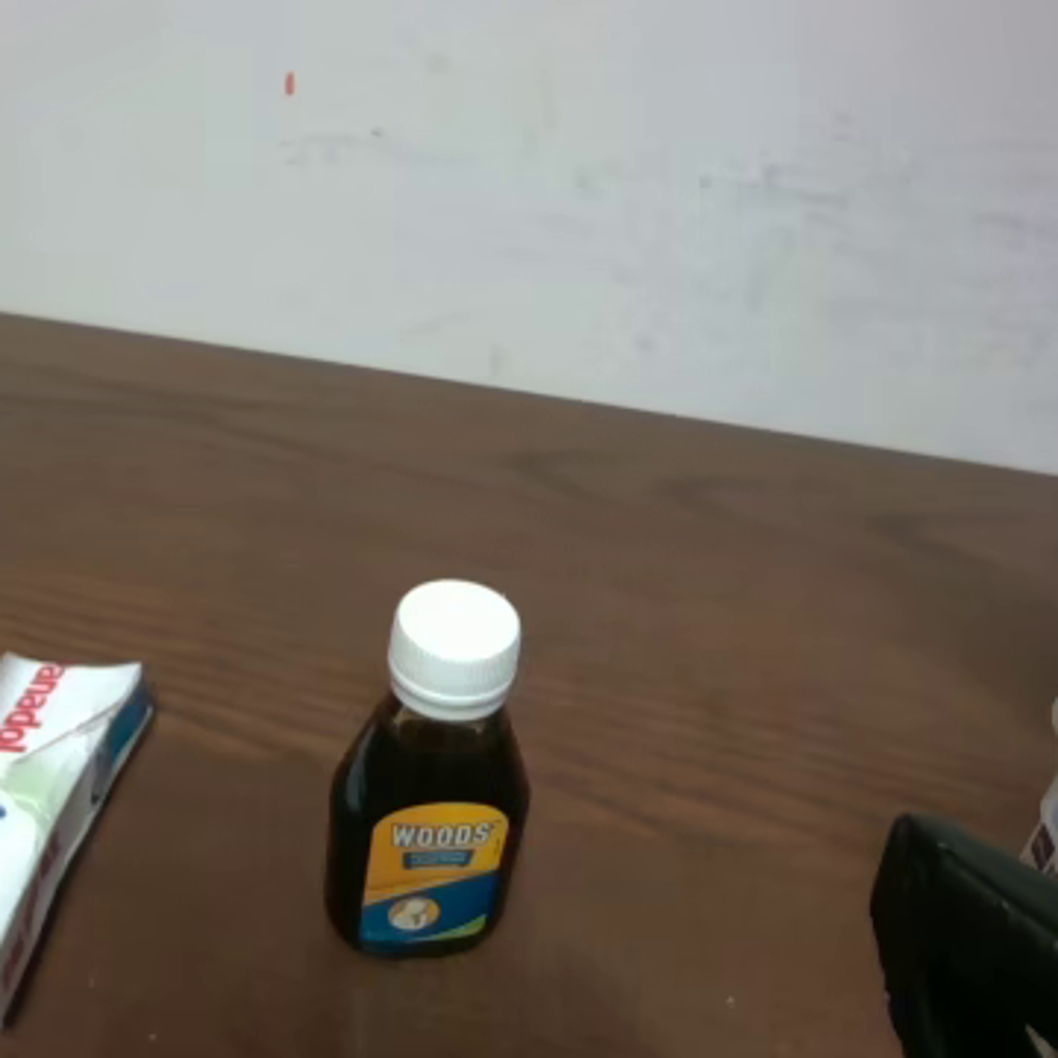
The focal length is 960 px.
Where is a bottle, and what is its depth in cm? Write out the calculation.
Location: (430, 794)
Edge pixels: (340, 764), (525, 773)
Apparent size = sqrt((525 - 340)**2 + (773 - 764)**2) = 185 px
Physical size ~ 4.7 cm
Distance from the camera = focal length * physical size / apparent size = 960 * 4.7 / 185 = 24.4 cm
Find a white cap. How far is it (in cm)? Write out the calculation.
Location: (456, 618)
Edge pixels: (454, 580), (454, 718)
Apparent size = 718 - 580 = 138 px
Physical size ~ 3.3 cm
Distance from the camera = focal length * physical size / apparent size = 960 * 3.3 / 138 = 23.0 cm
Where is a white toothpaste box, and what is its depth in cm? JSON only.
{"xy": [13, 783], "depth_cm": 26.9}
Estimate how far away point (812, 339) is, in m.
0.559
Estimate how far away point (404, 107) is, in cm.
53.5
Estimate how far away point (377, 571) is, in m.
0.429
